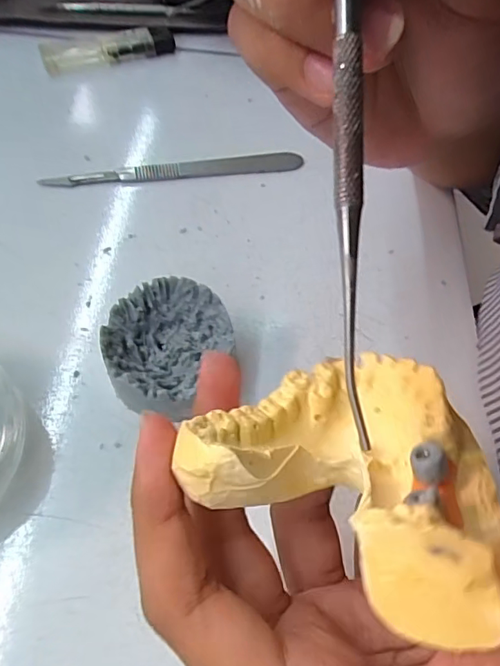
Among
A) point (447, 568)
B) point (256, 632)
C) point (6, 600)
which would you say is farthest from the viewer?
point (6, 600)

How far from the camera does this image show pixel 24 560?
177mm

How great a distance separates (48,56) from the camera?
1.025 ft

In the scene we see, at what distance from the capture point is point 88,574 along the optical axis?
178 millimetres

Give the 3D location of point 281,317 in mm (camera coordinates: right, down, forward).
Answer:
(14, -7, 236)

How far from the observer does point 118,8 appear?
348 mm

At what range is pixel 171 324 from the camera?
216 millimetres

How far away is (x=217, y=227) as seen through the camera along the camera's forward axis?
261 millimetres

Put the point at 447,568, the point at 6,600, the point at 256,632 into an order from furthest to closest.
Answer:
the point at 6,600 → the point at 256,632 → the point at 447,568

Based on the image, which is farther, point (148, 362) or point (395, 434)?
point (148, 362)

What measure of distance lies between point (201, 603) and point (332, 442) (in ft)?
0.158

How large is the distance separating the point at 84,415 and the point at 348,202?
155 millimetres

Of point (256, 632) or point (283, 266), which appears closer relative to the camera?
point (256, 632)

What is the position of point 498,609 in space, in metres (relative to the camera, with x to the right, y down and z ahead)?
(0.038, 0.042, 0.077)

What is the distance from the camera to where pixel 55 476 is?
192 millimetres

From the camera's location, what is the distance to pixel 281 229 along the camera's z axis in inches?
10.31

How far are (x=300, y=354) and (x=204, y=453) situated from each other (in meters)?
0.125

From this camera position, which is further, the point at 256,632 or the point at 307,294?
the point at 307,294

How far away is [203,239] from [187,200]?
28mm

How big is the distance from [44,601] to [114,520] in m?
0.033

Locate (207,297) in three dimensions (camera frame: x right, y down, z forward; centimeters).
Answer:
(-1.7, -1.4, 20.7)

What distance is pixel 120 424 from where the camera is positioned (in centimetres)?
20.5

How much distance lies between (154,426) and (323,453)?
1.67 inches
